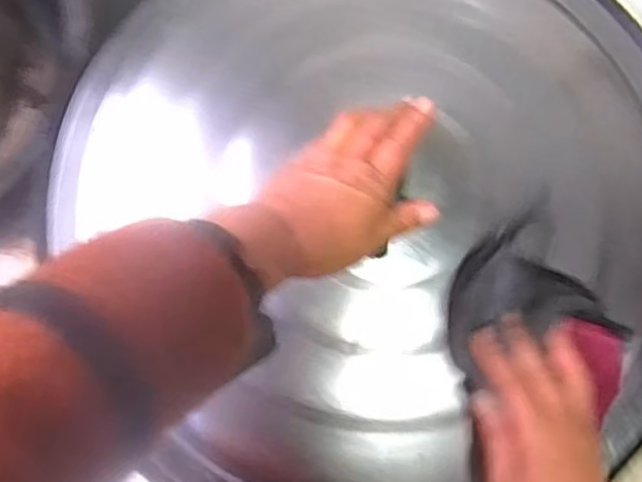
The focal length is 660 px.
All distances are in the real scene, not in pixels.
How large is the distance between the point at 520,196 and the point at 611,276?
0.099 meters

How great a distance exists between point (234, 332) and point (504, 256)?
0.742ft

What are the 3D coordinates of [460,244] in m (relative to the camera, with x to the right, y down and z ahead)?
(0.106, 0.002, 0.509)

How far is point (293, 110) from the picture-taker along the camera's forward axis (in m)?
0.524

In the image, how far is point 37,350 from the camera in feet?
0.866

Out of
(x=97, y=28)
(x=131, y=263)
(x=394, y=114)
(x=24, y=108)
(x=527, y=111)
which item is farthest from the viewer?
(x=24, y=108)

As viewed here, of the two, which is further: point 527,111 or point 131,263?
point 527,111

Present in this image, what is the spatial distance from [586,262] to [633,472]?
18.1 cm

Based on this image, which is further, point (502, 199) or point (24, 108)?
point (24, 108)

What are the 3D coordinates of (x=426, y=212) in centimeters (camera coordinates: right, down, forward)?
(7.0, -1.9, 44.3)

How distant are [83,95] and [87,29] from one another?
74 millimetres

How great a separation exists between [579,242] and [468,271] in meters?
0.099

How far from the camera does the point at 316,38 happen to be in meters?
0.542

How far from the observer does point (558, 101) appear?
0.520 meters

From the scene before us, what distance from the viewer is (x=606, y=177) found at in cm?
51.5

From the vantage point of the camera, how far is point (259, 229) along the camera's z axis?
15.57 inches

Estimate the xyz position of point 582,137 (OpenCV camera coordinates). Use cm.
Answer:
(20.3, -8.1, 51.4)

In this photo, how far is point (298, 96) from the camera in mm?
528

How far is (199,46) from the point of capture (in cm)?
55.5

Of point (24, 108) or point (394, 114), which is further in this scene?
point (24, 108)

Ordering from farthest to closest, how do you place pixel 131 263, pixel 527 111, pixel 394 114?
pixel 527 111 > pixel 394 114 > pixel 131 263

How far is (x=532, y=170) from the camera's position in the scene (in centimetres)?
50.9

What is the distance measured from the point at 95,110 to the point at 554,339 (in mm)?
410
